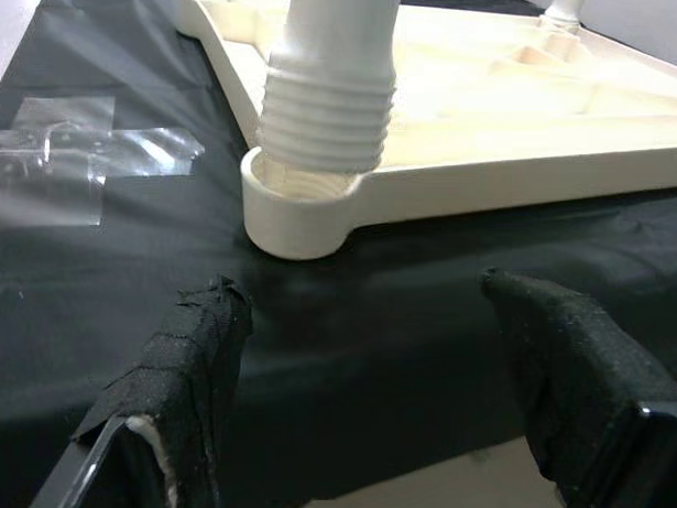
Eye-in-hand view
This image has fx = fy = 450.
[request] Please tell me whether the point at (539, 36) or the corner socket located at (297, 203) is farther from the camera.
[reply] point at (539, 36)
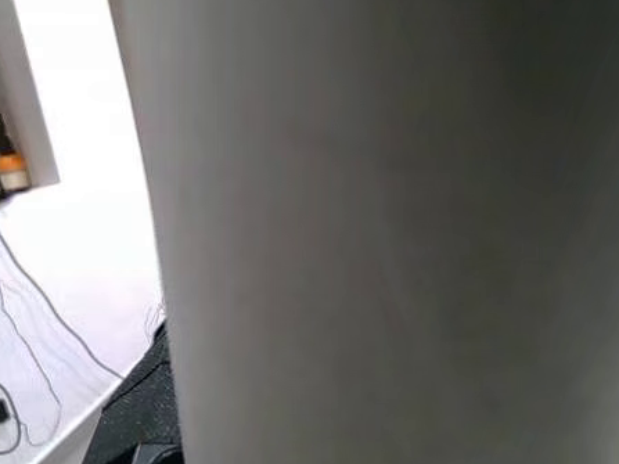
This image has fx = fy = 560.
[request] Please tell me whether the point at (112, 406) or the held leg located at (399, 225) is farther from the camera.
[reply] point at (112, 406)
